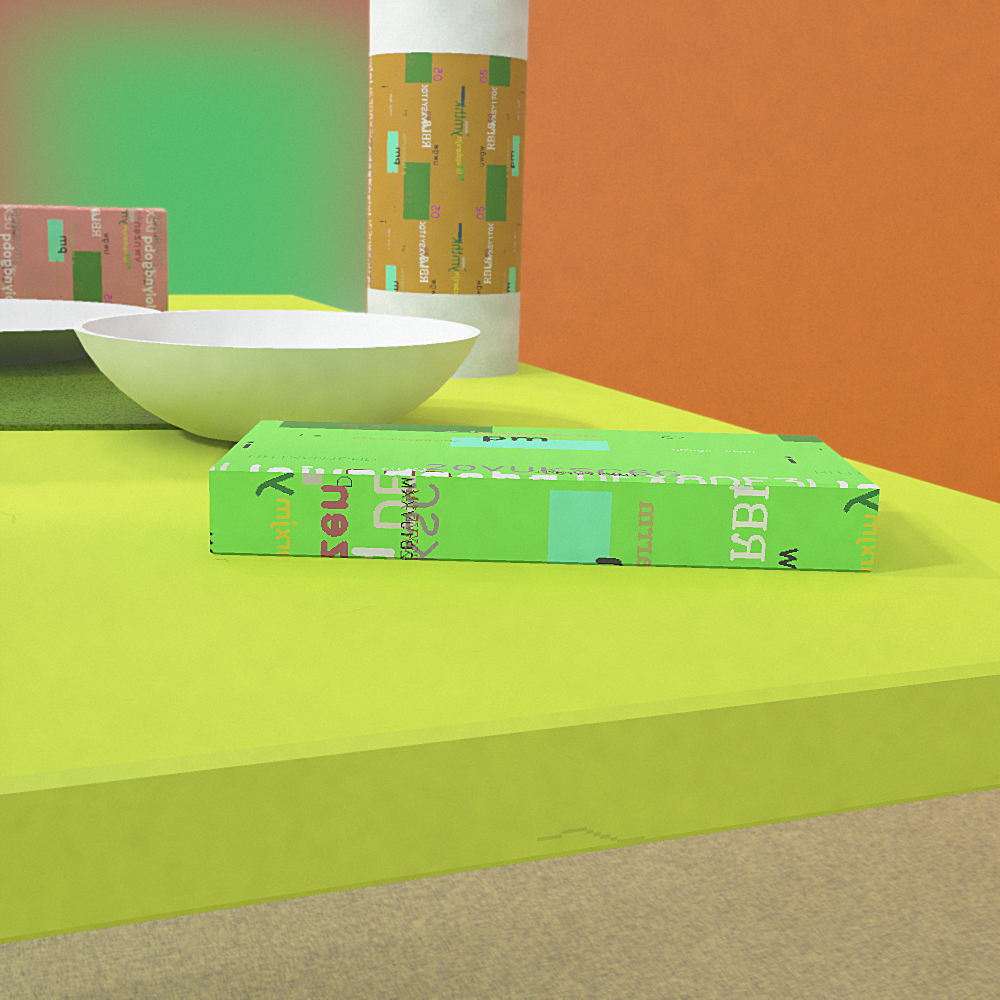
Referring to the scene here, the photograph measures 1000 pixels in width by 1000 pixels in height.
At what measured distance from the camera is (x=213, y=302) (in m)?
1.128

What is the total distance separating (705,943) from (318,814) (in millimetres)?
1644

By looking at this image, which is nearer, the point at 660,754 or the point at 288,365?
the point at 660,754

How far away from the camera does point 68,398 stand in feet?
1.995

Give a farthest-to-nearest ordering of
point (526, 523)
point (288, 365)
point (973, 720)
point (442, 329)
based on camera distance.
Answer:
point (442, 329)
point (288, 365)
point (526, 523)
point (973, 720)

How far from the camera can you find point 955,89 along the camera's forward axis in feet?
11.733

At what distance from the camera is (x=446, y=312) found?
717 millimetres

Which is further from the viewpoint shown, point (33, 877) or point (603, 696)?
point (603, 696)

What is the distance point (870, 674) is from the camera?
29.3 cm

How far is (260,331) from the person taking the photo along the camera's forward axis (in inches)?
23.82

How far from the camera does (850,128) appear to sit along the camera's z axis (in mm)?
3850

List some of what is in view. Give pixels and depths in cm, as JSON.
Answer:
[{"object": "bowl", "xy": [275, 376], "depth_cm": 48.0}]

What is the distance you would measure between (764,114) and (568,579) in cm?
394.4

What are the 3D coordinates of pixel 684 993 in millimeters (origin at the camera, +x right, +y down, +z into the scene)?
(206, 551, 1686)

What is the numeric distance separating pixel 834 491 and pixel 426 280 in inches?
14.96

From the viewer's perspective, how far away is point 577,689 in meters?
0.279

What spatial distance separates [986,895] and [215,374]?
1.720m

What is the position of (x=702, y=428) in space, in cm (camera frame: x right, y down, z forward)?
(7.9, -2.8, 59.2)
